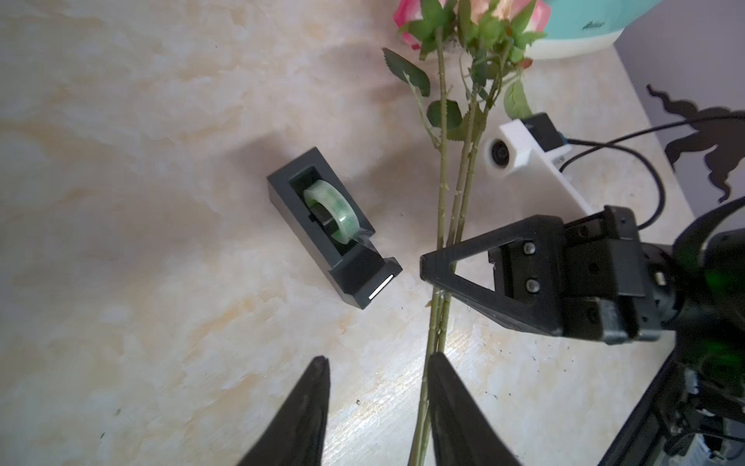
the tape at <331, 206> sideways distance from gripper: Left 3.0 cm
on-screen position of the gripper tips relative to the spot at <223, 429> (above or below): Above
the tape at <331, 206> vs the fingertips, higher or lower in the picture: Higher
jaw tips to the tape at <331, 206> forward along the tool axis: 10.6 cm
